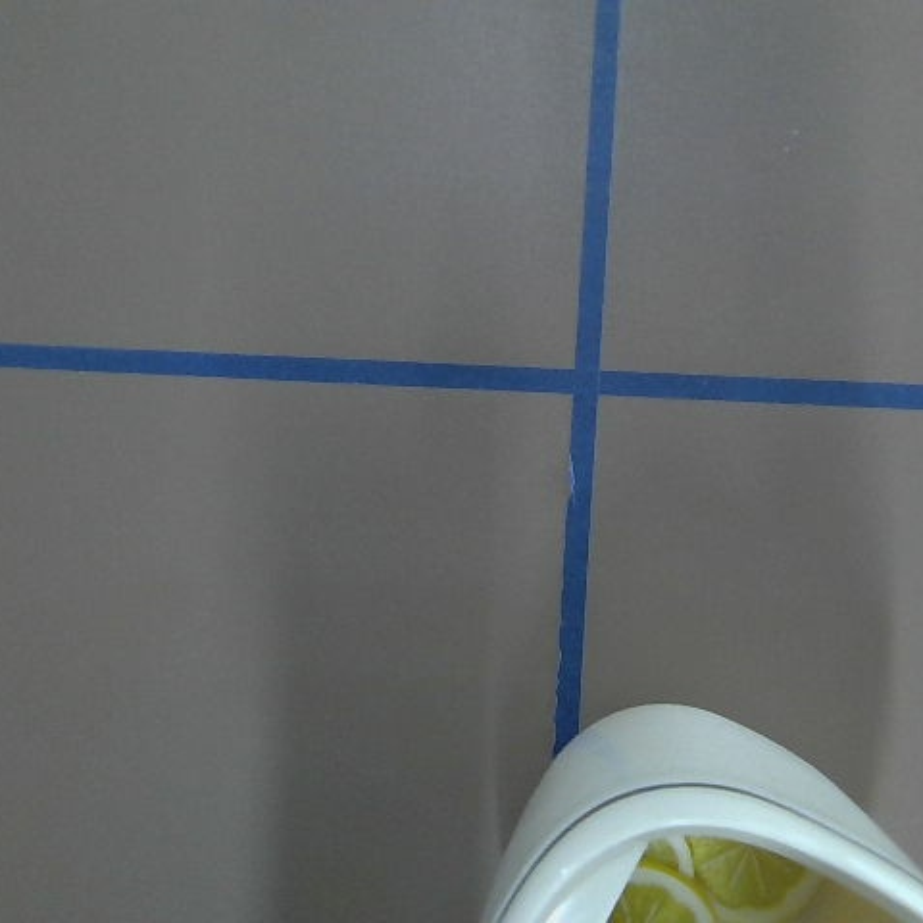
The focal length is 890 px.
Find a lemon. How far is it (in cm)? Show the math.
Position in the image: (756, 885)
Edges: (697, 879), (818, 879)
Apparent size = 818 − 697 = 121 px
Physical size ≈ 4.5 cm
Distance = focal length × physical size ÷ apparent size = 890 × 4.5 ÷ 121 = 33.1 cm
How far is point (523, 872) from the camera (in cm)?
22.6
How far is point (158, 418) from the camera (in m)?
0.366
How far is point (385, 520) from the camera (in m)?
0.359
